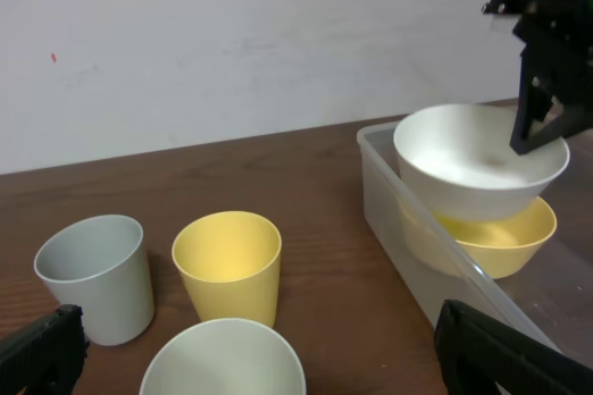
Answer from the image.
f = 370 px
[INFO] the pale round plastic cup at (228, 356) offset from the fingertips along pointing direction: 7.8 centimeters.
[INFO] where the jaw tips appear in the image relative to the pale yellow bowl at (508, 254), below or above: Below.
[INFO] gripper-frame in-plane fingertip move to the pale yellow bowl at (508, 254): Right by 19.3 centimeters / down by 9.2 centimeters.
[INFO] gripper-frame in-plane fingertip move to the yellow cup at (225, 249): Left by 2.2 centimeters / down by 10.2 centimeters.
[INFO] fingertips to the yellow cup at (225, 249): 20.6 centimeters.
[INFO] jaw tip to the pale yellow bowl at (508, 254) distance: 26.5 centimeters.
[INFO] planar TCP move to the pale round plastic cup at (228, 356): Left by 1.3 centimeters / down by 10.7 centimeters.
